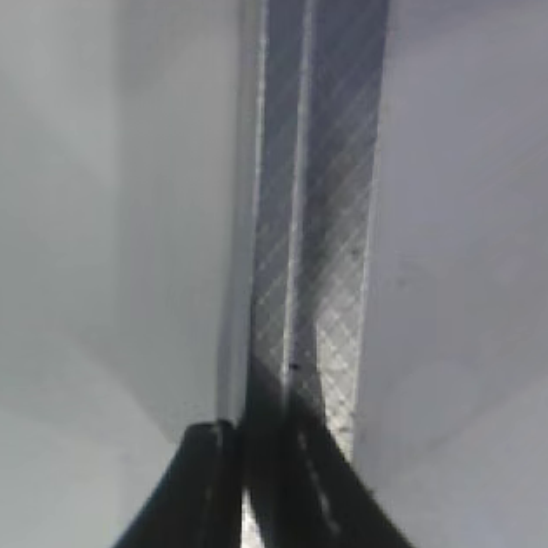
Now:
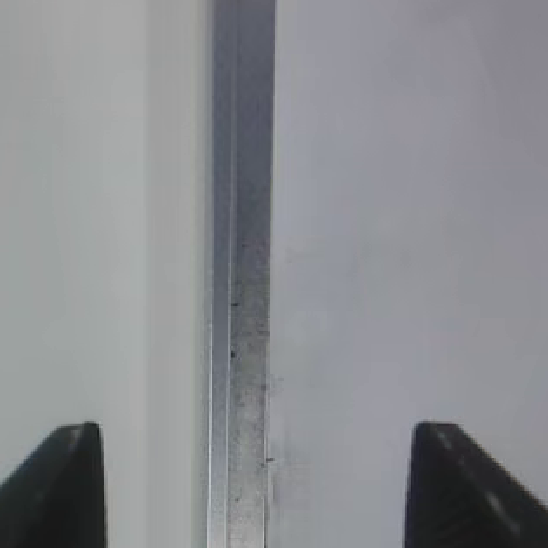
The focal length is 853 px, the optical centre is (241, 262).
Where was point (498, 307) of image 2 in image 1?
out of view
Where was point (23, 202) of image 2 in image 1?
out of view
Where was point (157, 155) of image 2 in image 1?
[159, 59]
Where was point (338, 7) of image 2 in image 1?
out of view
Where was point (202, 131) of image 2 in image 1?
[258, 9]
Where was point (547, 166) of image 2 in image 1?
out of view
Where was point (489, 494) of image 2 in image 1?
on the gripper
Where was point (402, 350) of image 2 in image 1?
out of view
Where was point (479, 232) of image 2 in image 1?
out of view
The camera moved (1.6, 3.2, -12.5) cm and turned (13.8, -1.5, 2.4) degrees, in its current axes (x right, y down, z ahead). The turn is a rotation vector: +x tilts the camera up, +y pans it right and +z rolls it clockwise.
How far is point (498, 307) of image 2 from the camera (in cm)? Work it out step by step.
Same point in image 1: out of view, so can't triangulate
Depth by eye ≈ 25.8 cm
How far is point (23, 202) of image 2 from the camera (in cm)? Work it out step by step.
Same point in image 1: out of view, so can't triangulate
Depth by eye ≈ 24.1 cm
